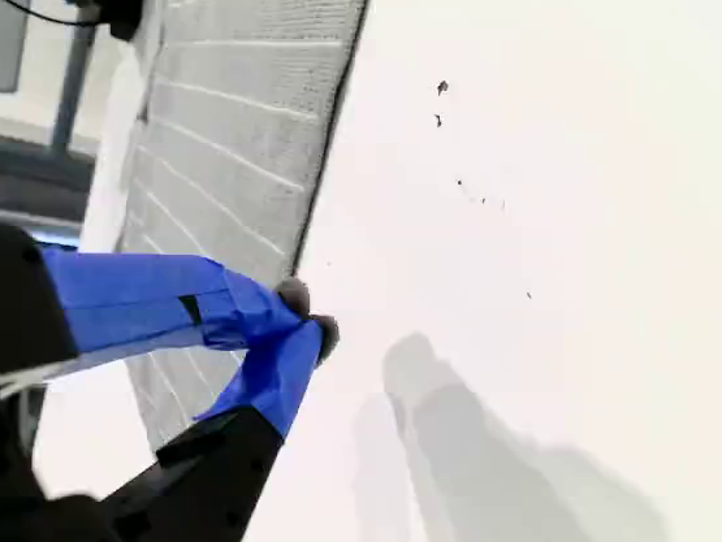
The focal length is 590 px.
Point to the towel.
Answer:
[240, 100]

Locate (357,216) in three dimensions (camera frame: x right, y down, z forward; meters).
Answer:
(-0.001, -0.017, 0.178)

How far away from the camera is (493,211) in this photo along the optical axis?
133 millimetres

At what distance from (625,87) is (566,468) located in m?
0.072

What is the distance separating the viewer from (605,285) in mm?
110

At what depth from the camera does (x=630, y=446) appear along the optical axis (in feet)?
0.337

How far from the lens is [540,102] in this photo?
125 millimetres

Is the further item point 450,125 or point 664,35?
point 450,125

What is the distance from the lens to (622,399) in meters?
0.105

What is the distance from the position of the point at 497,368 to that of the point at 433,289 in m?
0.028

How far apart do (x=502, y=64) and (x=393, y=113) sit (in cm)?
4.0

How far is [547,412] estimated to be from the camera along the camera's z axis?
4.61 inches

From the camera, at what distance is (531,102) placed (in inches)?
4.98

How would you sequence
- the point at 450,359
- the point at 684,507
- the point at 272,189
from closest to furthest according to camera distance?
the point at 684,507 → the point at 450,359 → the point at 272,189

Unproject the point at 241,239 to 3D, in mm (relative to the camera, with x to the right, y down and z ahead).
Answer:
(-53, -14, 257)

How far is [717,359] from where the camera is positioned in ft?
0.304

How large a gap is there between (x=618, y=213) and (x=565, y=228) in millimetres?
11

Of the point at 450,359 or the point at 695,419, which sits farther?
the point at 450,359
